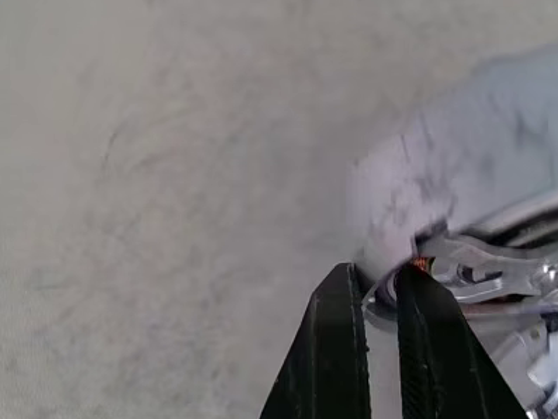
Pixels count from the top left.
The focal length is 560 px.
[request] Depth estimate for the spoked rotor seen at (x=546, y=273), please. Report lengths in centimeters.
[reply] About 11.0 centimeters
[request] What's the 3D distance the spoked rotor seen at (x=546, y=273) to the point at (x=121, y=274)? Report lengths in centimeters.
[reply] About 11.2 centimeters
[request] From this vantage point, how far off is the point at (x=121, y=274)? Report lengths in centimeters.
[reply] About 16.1 centimeters
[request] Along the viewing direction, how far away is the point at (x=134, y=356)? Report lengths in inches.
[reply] About 6.2 inches
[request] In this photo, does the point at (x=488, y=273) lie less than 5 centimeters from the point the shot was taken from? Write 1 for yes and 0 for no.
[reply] 0
